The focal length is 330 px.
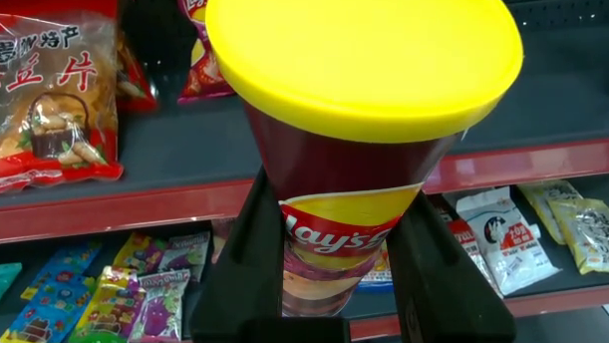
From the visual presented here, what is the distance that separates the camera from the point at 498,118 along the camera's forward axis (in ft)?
1.207

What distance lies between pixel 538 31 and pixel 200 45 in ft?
1.866

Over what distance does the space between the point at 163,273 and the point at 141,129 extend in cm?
38.8

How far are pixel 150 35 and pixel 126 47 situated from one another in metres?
0.059

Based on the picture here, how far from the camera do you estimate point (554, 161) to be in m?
0.324

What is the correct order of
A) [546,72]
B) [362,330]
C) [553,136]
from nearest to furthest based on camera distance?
[553,136]
[546,72]
[362,330]

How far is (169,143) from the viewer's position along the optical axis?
38.8 cm

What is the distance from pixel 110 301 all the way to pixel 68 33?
53.0cm

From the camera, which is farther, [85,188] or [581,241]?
[581,241]

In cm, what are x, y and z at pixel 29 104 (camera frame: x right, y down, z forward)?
(-29.6, -7.2, 35.0)

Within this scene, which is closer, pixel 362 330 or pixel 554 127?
pixel 554 127

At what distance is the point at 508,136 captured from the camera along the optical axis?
1.121 feet

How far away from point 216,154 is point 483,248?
0.600m

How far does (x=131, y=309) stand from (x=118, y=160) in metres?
0.425

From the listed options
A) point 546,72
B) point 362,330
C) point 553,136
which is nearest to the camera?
point 553,136

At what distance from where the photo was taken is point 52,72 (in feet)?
1.176

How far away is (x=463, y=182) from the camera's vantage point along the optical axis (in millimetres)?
325

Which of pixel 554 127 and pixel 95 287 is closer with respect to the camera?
pixel 554 127

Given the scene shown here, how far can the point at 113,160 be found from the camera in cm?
35.2

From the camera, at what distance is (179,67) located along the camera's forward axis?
51.7 centimetres

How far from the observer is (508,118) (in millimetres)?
367

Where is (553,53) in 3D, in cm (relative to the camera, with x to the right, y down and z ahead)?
(38.9, -18.4, 49.6)

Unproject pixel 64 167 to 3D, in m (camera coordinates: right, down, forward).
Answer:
(-0.252, -0.005, 0.339)
